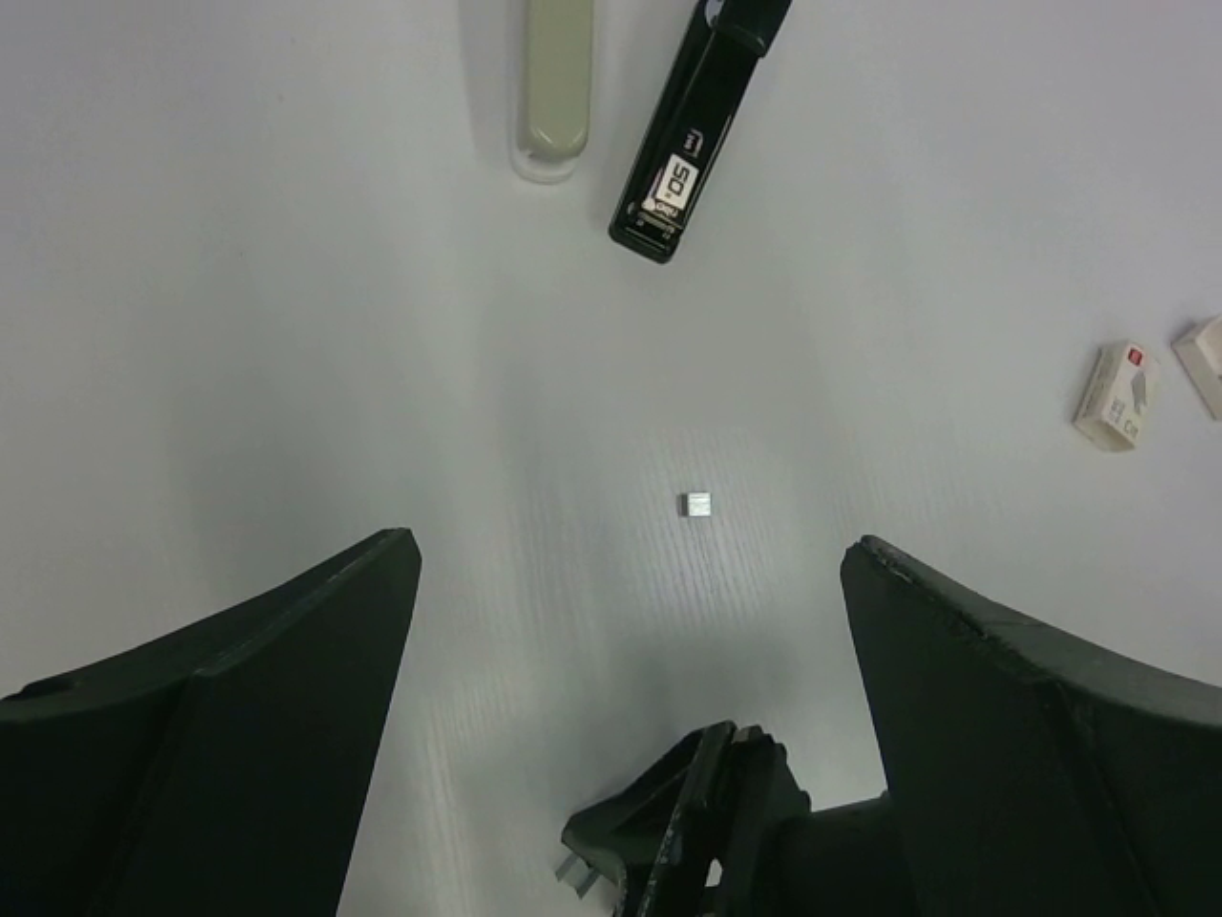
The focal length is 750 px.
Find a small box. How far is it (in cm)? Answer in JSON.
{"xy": [1114, 411], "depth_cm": 39.5}
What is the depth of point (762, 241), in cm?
36.5
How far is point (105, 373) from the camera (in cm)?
28.0
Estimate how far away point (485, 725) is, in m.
0.304
